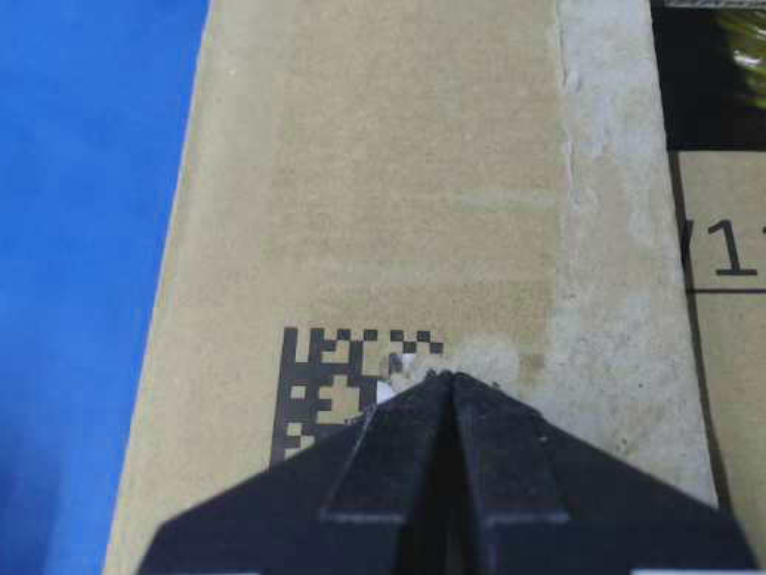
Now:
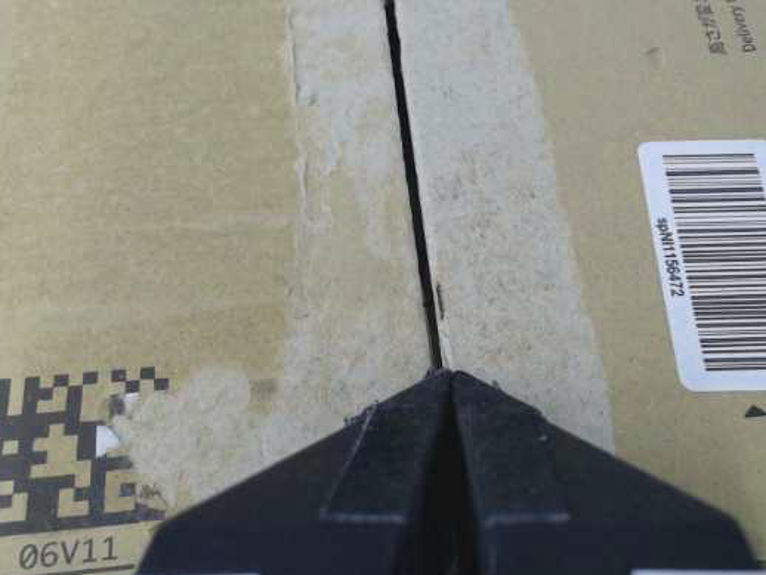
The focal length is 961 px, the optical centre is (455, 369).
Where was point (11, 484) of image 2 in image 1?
[299, 426]
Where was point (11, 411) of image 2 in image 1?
[298, 358]
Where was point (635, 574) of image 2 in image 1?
on the gripper
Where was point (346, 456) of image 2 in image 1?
on the gripper
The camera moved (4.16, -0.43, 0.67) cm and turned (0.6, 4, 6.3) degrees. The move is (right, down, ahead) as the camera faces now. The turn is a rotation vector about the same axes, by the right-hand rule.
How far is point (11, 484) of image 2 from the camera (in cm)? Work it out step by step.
In image 1: (299, 426)
Lens distortion: small
Corrected for the turn = (299, 426) rotated by (-0.6, -4, -6.3) degrees = (237, 458)
Parallax in x = 237 − 11 = 226 px
Pixels from centre = 237 − 455 = -218 px
Depth = (focal length × move right − pixels from centre × move ahead) / parallax = (961 × 4.16 − (-218) × 0.67) / 226 = (3997.76 − (-146.06)) / 226 = 4143.82 / 226 = 18.3 cm
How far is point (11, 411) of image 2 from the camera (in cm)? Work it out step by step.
In image 1: (298, 358)
Lens distortion: small
Corrected for the turn = (298, 358) rotated by (-0.6, -4, -6.3) degrees = (229, 389)
Parallax in x = 229 − 11 = 218 px
Pixels from centre = 229 − 455 = -226 px
Depth = (focal length × move right − pixels from centre × move ahead) / parallax = (961 × 4.16 − (-226) × 0.67) / 218 = (3997.76 − (-151.42)) / 218 = 4149.18 / 218 = 19.0 cm
